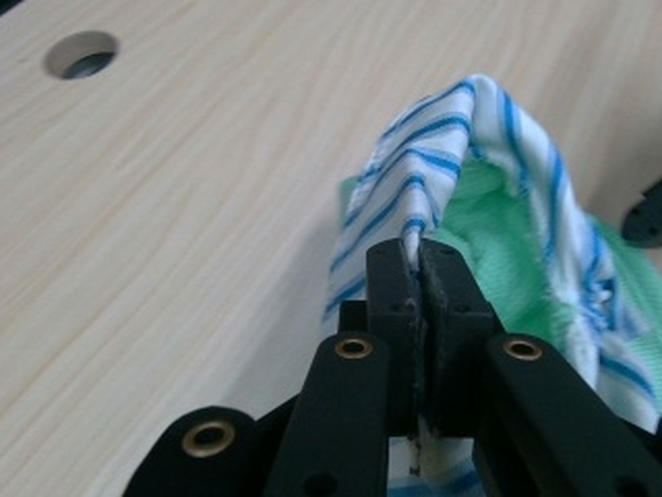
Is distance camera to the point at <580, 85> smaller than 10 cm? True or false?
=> false
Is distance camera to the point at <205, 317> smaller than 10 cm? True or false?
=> false
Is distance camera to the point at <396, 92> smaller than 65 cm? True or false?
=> true
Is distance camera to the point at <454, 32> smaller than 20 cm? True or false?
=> false
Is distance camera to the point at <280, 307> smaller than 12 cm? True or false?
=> false
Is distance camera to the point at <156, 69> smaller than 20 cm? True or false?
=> false
